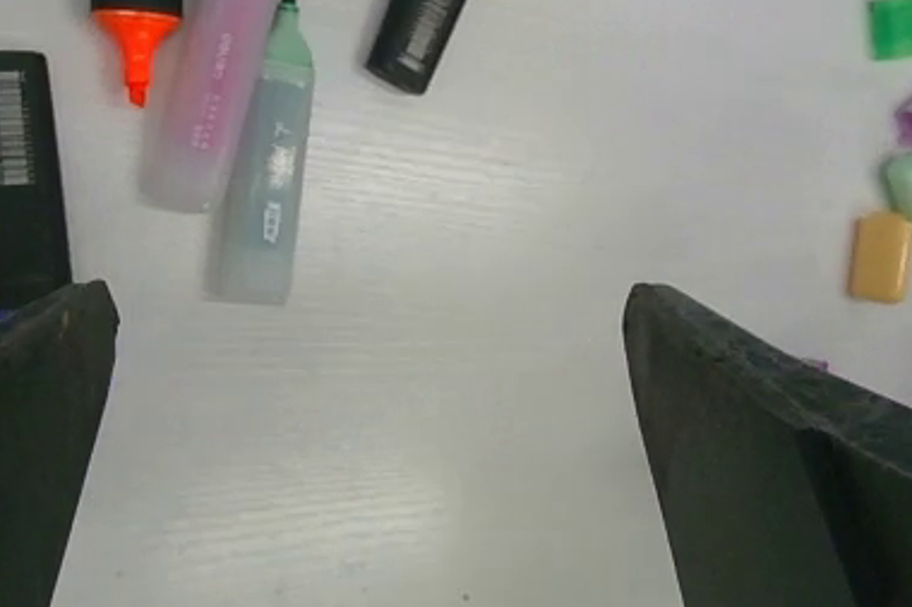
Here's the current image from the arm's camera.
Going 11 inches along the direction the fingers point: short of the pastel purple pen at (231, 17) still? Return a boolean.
false
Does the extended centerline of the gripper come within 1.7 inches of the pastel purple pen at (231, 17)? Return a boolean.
false
